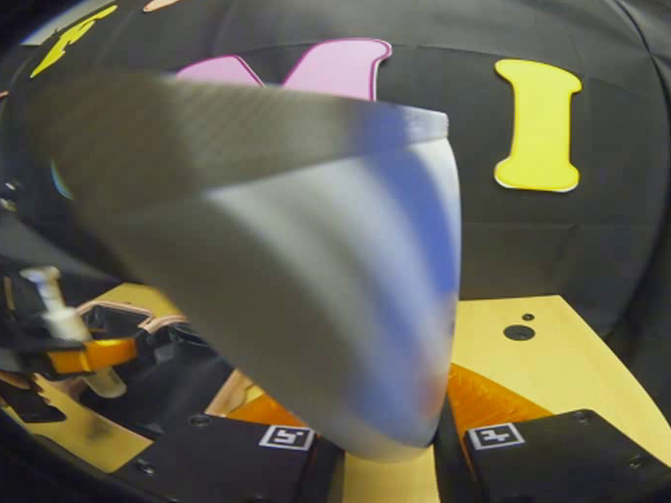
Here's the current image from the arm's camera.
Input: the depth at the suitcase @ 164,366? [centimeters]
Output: 36.2 centimeters.
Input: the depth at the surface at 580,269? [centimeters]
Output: 45.2 centimeters.
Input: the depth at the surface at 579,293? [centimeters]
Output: 47.5 centimeters.
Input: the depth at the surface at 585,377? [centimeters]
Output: 26.7 centimeters.
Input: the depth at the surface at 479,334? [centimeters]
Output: 42.7 centimeters.
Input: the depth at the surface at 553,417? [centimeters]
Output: 5.7 centimeters.
